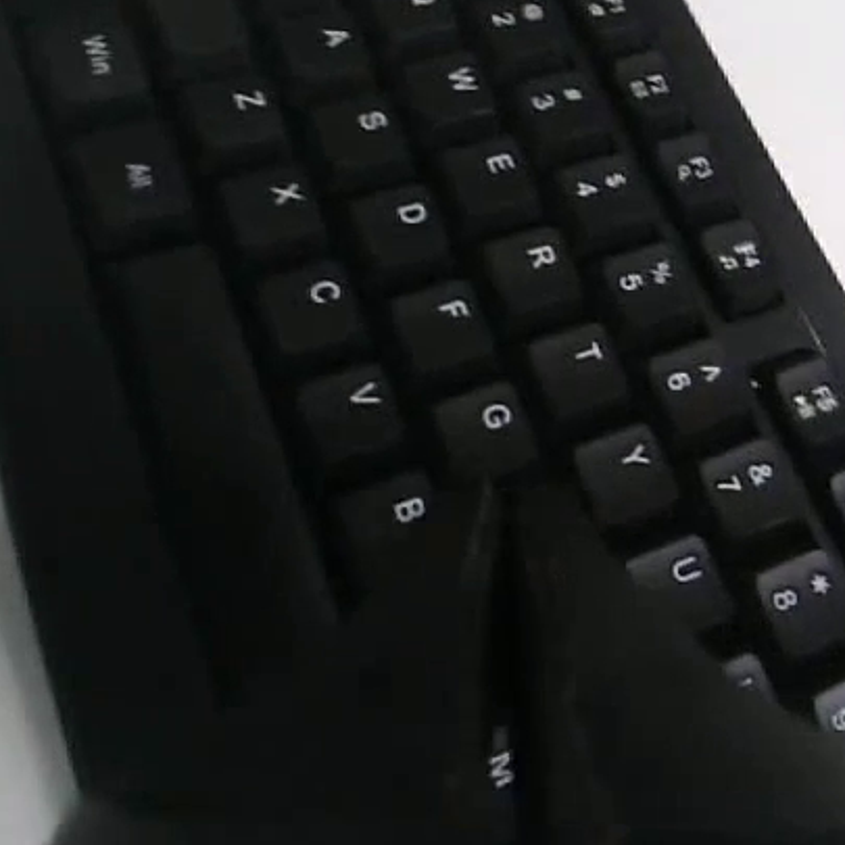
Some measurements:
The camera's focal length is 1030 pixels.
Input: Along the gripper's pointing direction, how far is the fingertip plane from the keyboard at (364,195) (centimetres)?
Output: 7.2
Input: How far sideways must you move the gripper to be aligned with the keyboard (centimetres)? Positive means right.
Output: -2.3
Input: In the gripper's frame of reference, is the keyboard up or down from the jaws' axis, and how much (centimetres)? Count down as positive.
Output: -3.1
